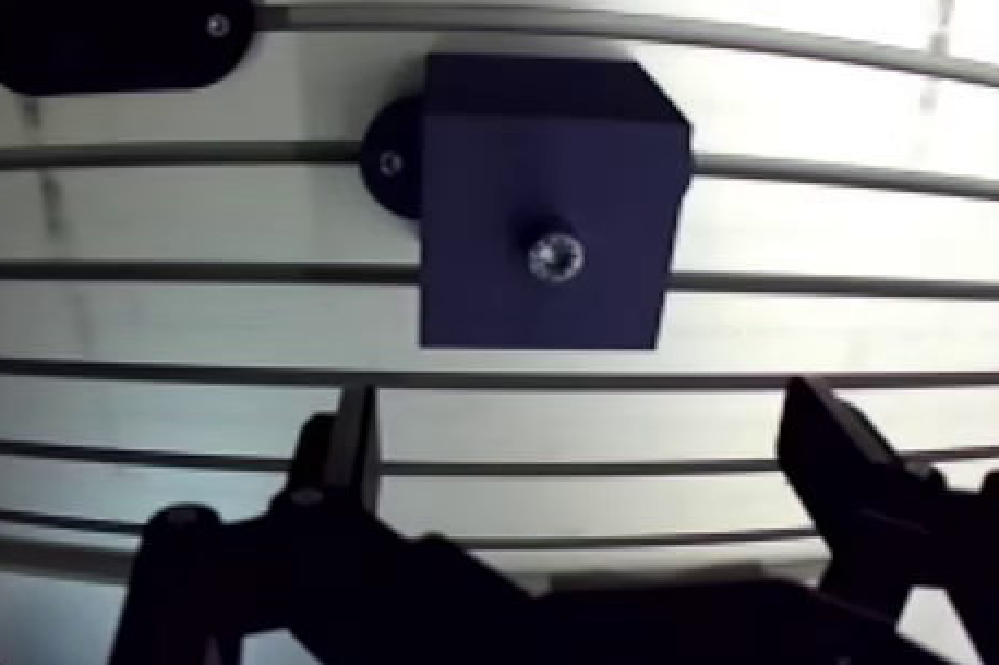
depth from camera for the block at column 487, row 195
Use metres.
0.229 metres
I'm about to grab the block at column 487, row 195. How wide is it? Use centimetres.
7.6 centimetres
